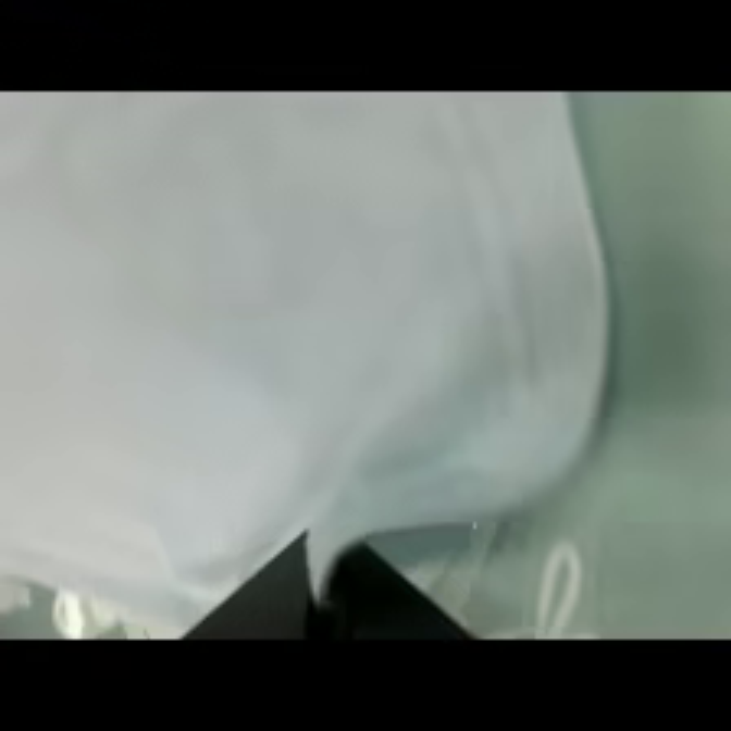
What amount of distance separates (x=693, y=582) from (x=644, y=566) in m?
0.010

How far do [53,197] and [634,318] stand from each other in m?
0.166

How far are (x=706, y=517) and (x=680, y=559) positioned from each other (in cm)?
1.4

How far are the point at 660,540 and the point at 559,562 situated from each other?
0.028 metres

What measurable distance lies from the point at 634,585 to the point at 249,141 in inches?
5.42

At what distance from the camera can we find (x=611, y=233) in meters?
0.137

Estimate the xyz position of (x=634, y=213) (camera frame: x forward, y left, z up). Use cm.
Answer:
(13.4, -5.7, 3.4)

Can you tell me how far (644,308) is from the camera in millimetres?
141

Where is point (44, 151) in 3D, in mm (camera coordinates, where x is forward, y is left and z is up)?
(215, 78, 73)

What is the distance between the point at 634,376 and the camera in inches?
5.89

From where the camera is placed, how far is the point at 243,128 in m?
0.173

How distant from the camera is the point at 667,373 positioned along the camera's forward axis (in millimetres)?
145

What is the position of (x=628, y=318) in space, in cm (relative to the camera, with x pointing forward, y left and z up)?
(14.4, -6.0, 1.7)

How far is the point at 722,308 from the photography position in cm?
13.3

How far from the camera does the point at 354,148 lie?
0.527 ft

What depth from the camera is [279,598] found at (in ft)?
0.483

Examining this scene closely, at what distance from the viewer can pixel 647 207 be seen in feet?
0.432

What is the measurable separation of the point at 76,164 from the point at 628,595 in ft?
0.604
